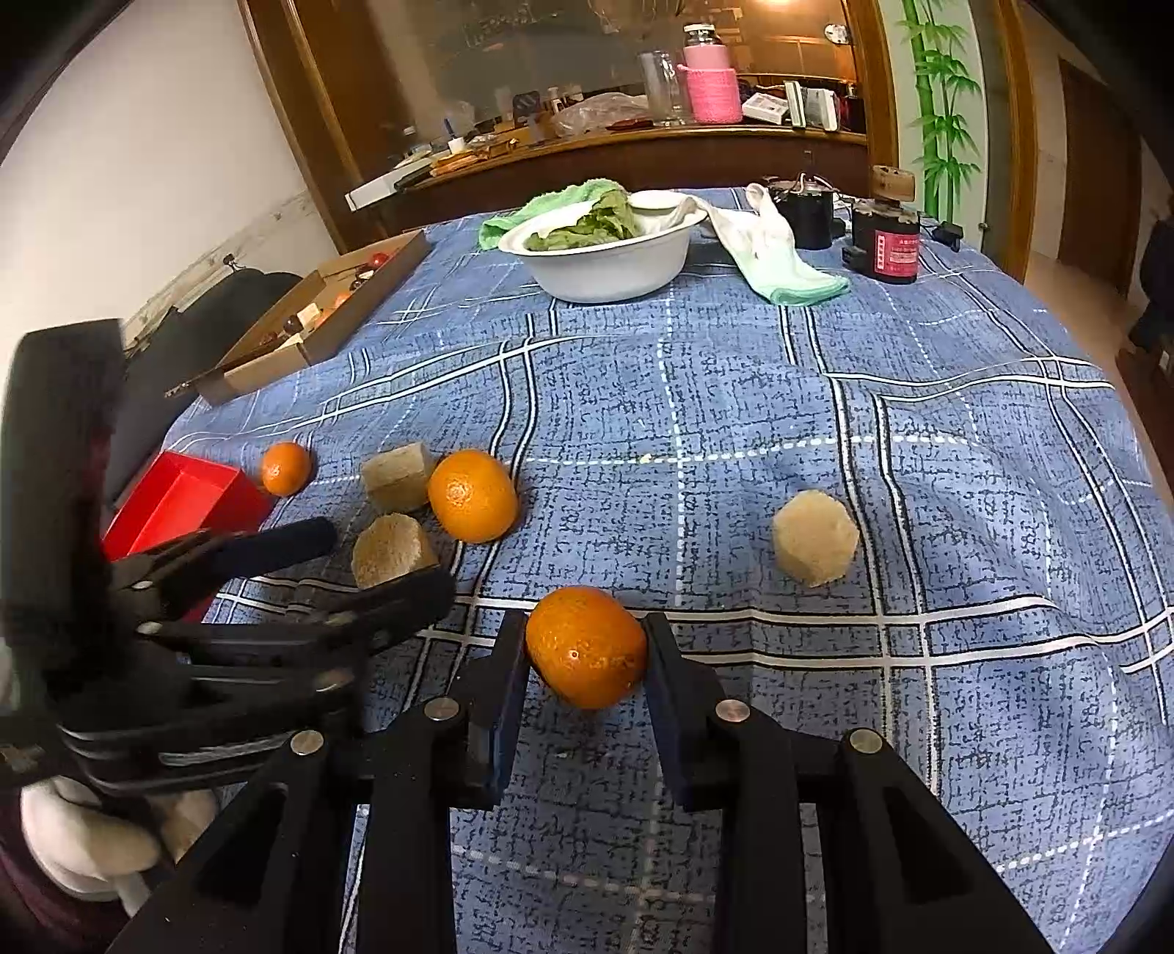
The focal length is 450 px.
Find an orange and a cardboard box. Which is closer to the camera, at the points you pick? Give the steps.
Orange: pixel (588, 647), depth ≈ 9.7 cm
Cardboard box: pixel (332, 276), depth ≈ 55.9 cm
Compare the depths: 9.7 < 55.9
Closer: orange
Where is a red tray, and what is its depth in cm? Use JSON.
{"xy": [193, 488], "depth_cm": 28.7}
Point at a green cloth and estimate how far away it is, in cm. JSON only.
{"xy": [588, 190], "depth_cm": 44.5}
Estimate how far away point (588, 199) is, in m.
0.442
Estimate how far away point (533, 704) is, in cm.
13.1
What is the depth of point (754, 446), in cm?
16.8
